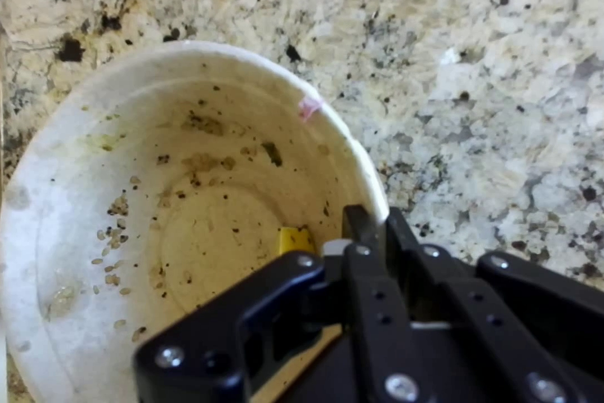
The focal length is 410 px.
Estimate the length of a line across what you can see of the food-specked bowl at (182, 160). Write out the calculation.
Actual span ≈ 16.2 cm
Edge pixels: (3, 316), (315, 90)
Span in the image = sqrt((315 - 3)^2 + (316 - 90)^2) = 385 px
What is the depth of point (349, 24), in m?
0.224
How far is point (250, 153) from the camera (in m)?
0.210
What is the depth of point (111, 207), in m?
0.209
